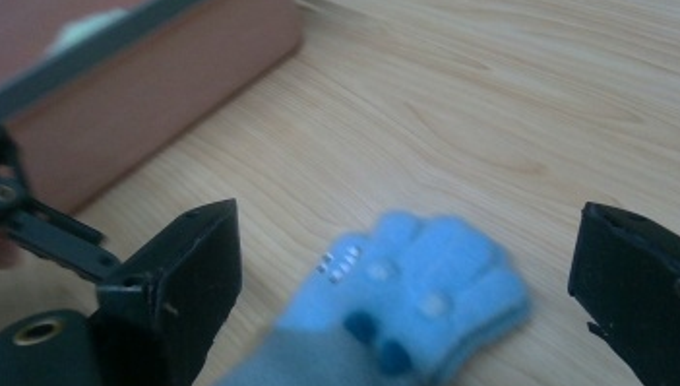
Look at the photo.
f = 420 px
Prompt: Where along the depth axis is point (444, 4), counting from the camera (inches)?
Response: Approx. 13.5 inches

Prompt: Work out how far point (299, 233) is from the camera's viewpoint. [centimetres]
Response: Approx. 23.3 centimetres

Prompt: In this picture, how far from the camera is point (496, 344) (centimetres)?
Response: Approx. 17.4 centimetres

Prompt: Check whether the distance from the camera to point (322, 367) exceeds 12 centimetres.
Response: Yep

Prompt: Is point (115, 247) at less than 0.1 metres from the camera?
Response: Nope

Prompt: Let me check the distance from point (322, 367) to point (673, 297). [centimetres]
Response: Approx. 12.4 centimetres

